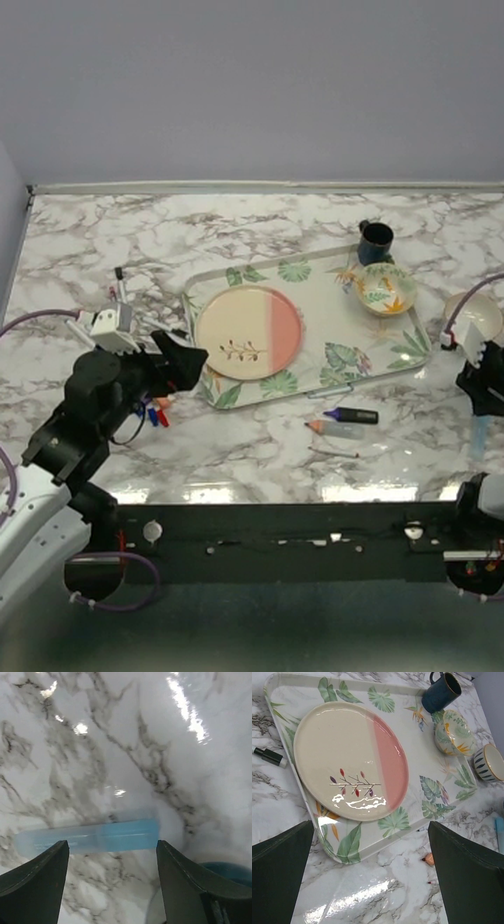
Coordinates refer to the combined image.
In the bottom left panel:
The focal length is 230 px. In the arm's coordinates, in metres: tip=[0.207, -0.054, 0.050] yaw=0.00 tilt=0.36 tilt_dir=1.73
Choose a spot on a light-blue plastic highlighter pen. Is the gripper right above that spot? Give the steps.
Light-blue plastic highlighter pen: at (90, 838)
Going straight down, the gripper lands at: (116, 819)
Error right in the picture ≈ -0.019 m
Error up in the picture ≈ -0.012 m
Picture right, in the arm's axes = (cos(yaw), sin(yaw)) = (cos(0.00), sin(0.00)) = (1.000, 0.000)
Picture up, in the arm's axes = (-sin(yaw), cos(yaw)) = (0.000, 1.000)
Move = error right · picture right + error up · picture up = -0.019 · (1.000, 0.000) + (-0.012) · (0.000, 1.000) = (-0.019, -0.012) m
Goal = tip + move = (0.207, -0.054) + (-0.019, -0.012) = (0.188, -0.066) m
Distance to move = √((-0.019)² + (-0.012)²) = 0.022 m
Lined up (within 0.02 m)? 0.022 ≥ 0.02, so no
